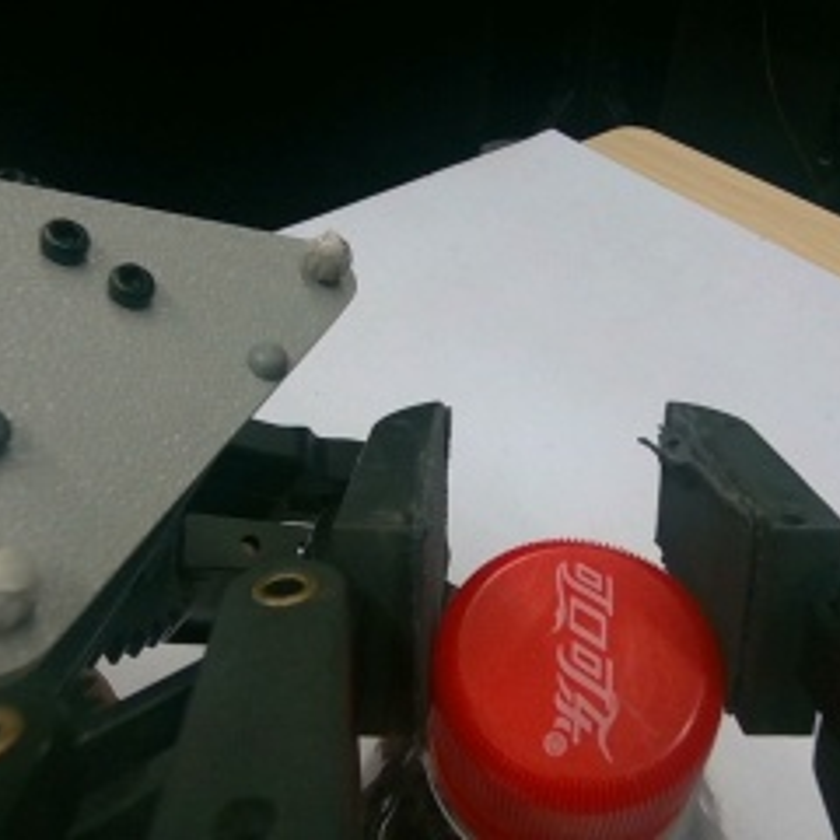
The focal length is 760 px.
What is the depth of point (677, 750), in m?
0.068
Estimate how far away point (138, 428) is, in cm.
7.0
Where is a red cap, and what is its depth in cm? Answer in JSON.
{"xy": [575, 719], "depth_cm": 6.9}
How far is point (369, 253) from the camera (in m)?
0.468
